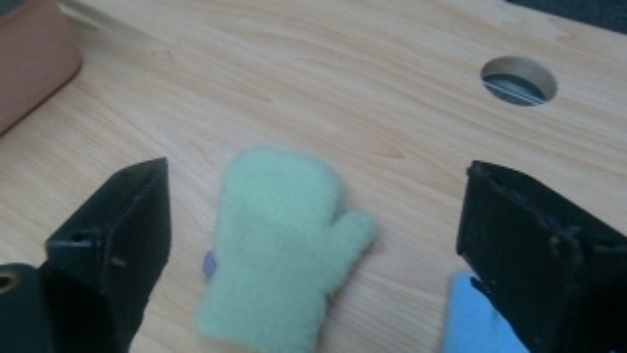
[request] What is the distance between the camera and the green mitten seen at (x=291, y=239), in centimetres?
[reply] Maybe 22.4 cm.
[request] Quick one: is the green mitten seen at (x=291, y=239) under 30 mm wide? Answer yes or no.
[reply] No
